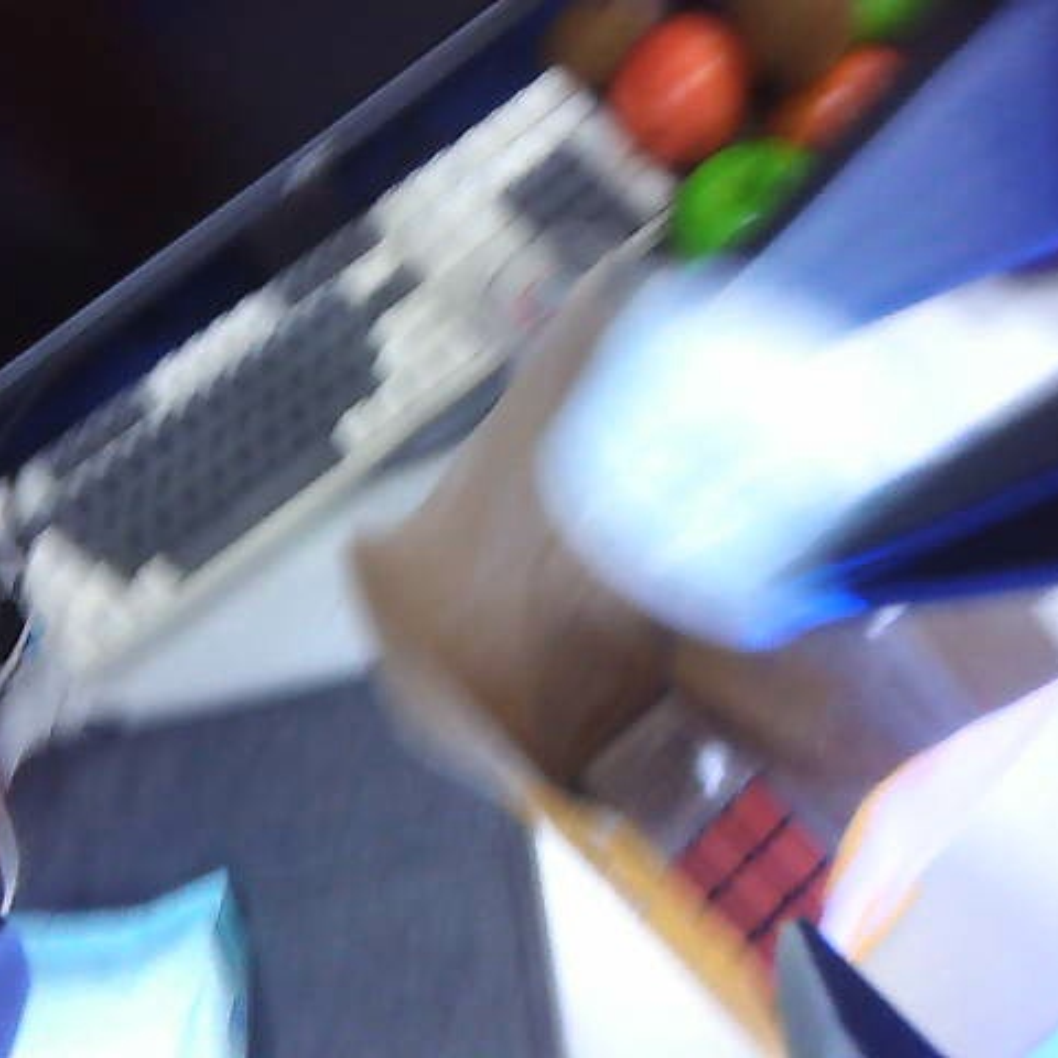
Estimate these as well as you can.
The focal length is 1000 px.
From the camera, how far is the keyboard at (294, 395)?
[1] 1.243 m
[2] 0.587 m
2
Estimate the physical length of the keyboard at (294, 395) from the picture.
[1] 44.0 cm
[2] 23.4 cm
1
